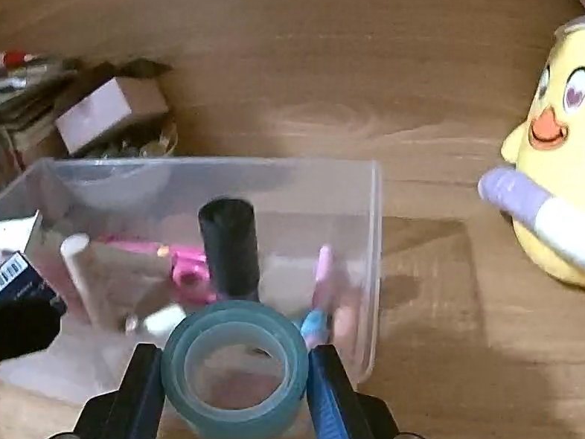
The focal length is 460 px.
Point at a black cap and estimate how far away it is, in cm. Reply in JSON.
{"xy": [225, 220], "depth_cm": 20.5}
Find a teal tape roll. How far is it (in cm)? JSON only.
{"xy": [230, 321], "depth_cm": 12.5}
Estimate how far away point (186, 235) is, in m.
0.341
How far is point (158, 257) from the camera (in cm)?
31.0
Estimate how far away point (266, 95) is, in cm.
37.8
